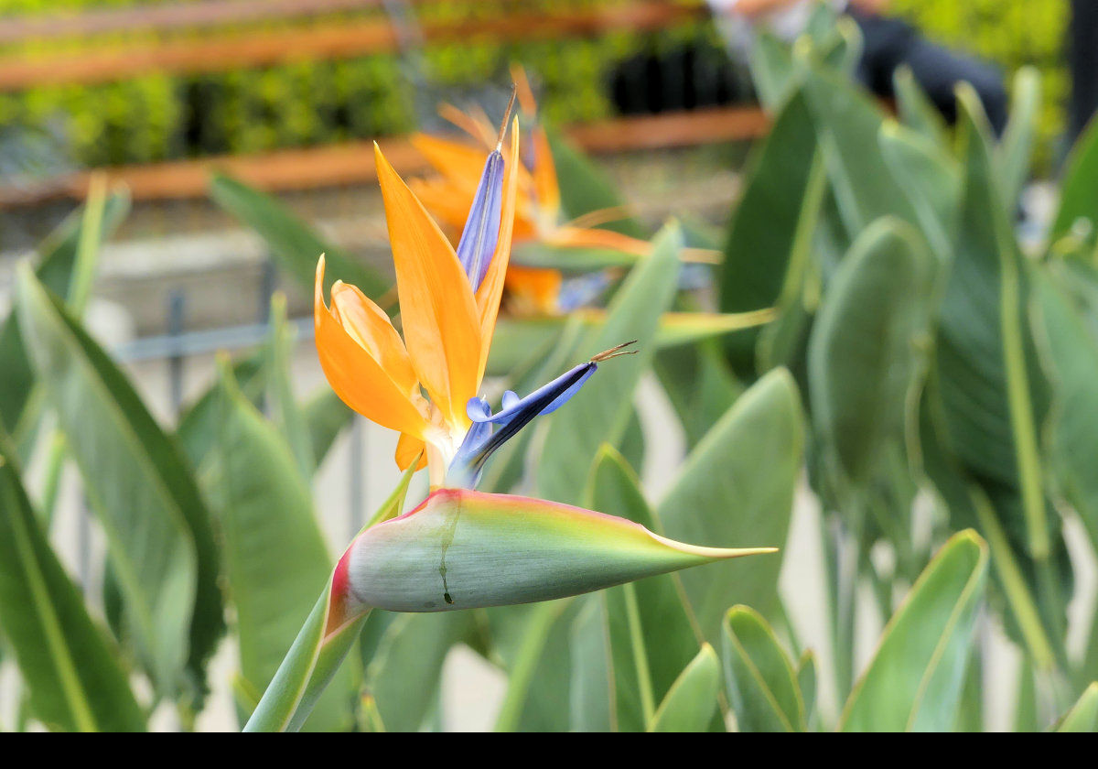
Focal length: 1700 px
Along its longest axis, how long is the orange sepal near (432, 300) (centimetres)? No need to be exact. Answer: 11
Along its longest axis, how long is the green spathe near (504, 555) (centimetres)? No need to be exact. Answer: 16
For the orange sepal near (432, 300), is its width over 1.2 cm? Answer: Yes
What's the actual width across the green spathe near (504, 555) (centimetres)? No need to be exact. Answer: 4
